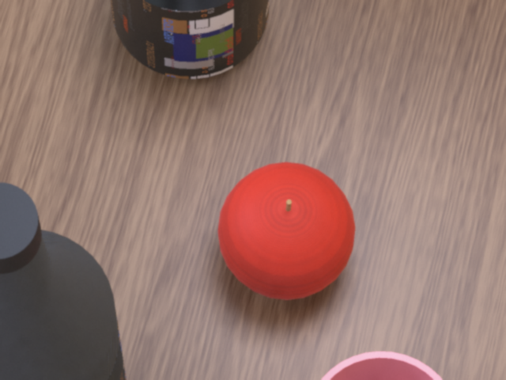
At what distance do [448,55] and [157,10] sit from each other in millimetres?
174

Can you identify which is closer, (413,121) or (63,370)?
(63,370)

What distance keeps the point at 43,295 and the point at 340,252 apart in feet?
0.815

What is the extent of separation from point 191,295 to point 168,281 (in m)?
0.014

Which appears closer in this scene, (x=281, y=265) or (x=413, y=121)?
(x=281, y=265)

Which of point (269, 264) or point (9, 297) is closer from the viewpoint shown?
point (9, 297)

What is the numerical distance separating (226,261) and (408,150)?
0.405 ft

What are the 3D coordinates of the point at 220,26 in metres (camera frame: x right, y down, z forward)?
(-0.016, -0.082, 1.084)

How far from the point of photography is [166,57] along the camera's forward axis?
1.115 metres

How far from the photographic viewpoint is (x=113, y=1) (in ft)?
3.636

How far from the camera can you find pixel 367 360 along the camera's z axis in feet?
3.290

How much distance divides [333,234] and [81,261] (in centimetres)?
19.8

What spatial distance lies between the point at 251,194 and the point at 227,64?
100mm

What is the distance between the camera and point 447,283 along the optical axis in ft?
3.626

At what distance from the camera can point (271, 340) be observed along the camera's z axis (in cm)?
109.3

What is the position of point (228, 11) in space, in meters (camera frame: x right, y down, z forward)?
(-0.012, -0.088, 1.072)

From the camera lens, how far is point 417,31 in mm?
1155

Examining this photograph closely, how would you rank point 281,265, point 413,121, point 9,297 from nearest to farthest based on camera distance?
point 9,297 → point 281,265 → point 413,121

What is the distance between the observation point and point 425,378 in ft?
3.294

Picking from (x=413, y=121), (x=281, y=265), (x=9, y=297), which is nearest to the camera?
(x=9, y=297)

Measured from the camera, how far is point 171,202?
1119 mm

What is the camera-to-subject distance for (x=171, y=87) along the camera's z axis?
1.141 metres

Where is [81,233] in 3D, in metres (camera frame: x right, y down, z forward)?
(-0.088, 0.023, 1.112)
